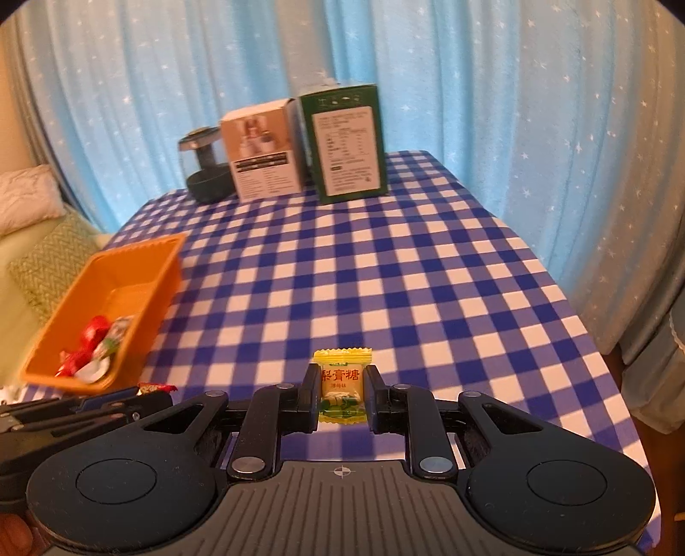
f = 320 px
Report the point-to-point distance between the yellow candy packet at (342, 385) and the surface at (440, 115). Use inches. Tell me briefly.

I get 30.7 inches.

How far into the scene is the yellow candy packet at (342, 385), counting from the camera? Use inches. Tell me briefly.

Somewhere near 5.4 inches.

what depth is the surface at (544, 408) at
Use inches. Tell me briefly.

It's roughly 9.3 inches from the lens.

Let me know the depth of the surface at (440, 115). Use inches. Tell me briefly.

That's 27.0 inches.

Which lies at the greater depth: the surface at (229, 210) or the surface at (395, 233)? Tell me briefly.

Farther: the surface at (229, 210)

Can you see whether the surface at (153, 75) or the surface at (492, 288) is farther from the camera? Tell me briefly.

The more distant is the surface at (153, 75).

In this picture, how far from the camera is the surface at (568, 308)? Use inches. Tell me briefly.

I'd estimate 12.3 inches.

